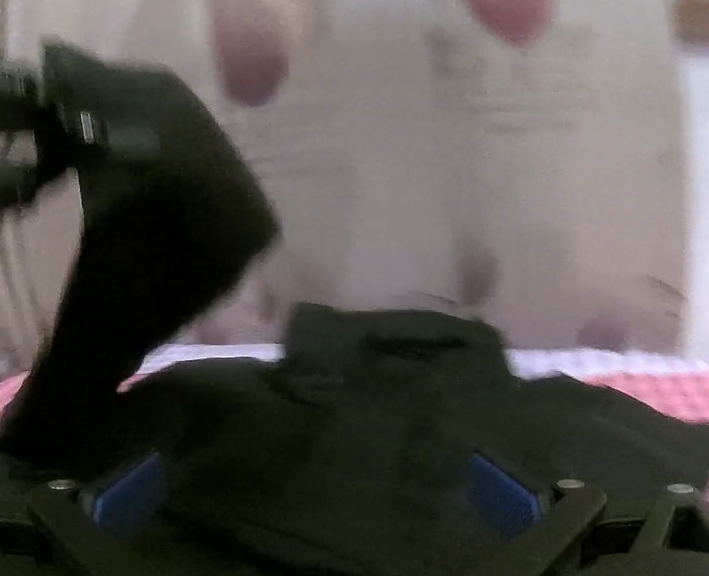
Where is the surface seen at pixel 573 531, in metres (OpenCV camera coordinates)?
(0.036, 0.039, 0.070)

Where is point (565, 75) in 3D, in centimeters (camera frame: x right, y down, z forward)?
(19.3, -19.8, 40.9)

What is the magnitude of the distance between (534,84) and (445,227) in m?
0.18

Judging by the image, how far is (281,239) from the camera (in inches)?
23.06

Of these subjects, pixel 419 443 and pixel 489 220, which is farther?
pixel 489 220

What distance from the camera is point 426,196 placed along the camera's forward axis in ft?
1.71

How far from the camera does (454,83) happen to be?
45.6 centimetres

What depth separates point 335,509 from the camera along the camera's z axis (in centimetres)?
27.0

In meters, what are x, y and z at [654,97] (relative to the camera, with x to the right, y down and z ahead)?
(0.279, -0.185, 0.390)

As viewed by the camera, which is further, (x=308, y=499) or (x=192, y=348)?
(x=192, y=348)

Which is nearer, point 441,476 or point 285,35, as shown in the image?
point 441,476

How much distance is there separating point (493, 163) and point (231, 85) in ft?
0.94

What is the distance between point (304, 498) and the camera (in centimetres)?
28.2

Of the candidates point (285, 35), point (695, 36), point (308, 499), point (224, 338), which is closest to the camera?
point (308, 499)

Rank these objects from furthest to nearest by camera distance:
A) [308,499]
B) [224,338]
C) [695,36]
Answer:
[224,338] → [695,36] → [308,499]

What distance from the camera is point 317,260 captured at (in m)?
0.58

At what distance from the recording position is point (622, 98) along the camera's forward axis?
1.312 ft

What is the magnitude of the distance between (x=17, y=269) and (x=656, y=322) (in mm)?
946

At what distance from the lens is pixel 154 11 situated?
1.927 feet

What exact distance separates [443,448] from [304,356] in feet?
0.72

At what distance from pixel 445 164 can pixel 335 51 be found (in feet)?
0.55

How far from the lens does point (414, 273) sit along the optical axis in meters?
0.55

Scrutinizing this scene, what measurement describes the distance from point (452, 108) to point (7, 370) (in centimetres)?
103.1
